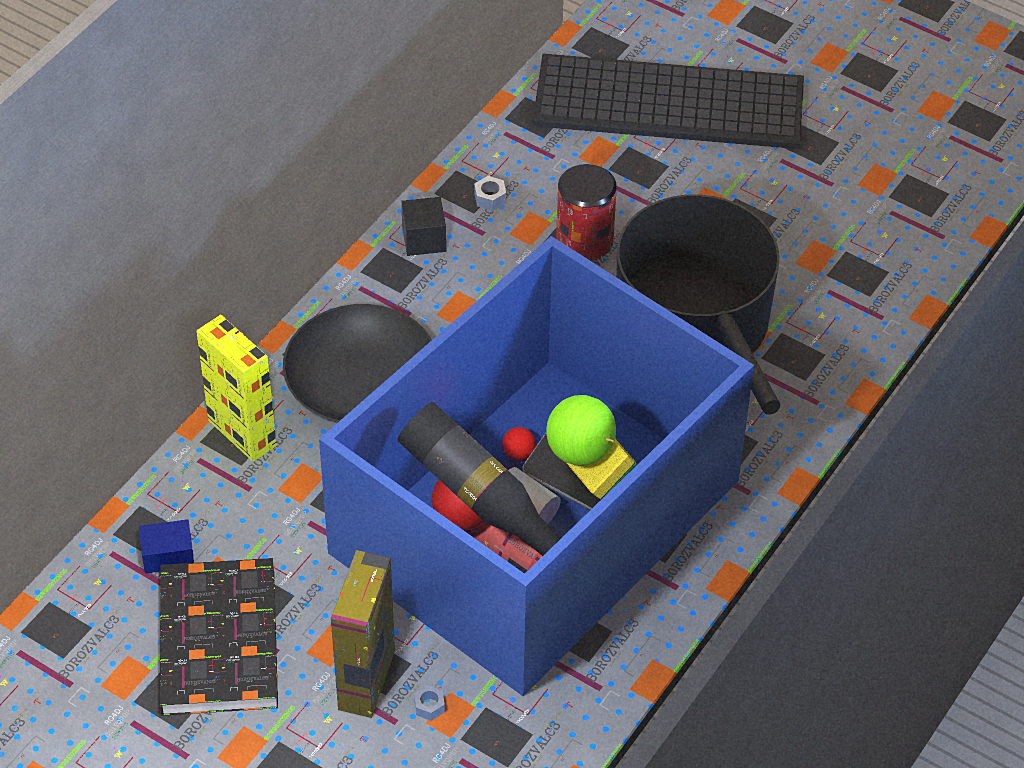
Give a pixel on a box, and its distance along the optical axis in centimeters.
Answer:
[363, 633], 275.7 centimeters

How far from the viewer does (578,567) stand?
2.832 metres

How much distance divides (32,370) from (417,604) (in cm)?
63.8

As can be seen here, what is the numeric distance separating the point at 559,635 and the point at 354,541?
26.2 centimetres

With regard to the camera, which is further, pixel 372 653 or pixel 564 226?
pixel 564 226

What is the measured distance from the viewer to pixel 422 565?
2.877 m

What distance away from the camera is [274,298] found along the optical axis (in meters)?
3.743

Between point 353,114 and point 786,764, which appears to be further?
point 353,114

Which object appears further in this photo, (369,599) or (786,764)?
(786,764)

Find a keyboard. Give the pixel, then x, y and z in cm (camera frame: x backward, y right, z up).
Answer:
(669, 101), at (-348.1, 21.2, 38.0)

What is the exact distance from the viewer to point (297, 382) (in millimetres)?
3164

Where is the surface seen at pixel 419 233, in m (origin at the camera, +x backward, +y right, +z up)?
(-3.291, -0.118, 0.192)

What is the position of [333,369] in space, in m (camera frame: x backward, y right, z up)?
(-3.198, -0.221, 0.018)

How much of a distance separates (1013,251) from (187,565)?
3.305ft

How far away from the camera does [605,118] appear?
3456mm

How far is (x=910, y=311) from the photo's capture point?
327.2 cm

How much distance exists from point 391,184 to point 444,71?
188 mm

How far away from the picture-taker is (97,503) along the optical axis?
3.561m

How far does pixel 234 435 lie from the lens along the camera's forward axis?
311.0cm
